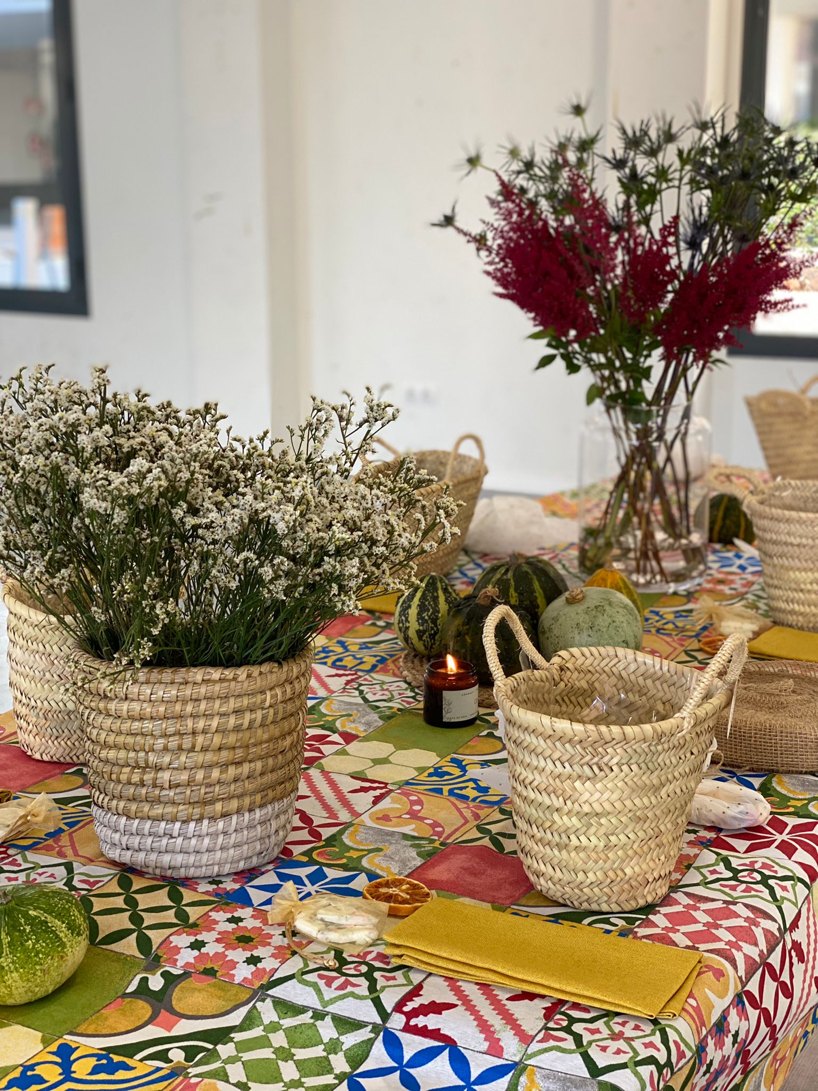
**length the folded cloth napkin at (x=544, y=957) please
Give it in feet. Digits only.**
0.8

**What's the distance from my viewpoint to the woven palm basket at (x=605, y=765) in feet? Digits only.**
4.9

**Would a 0.2 ft slot accommodate the woven palm basket at (x=605, y=765) widthwise? (yes/no)**
No.

**What's your best estimate of how long the clear glass vase at (x=645, y=495) is in feet? Digits only.**
0.7

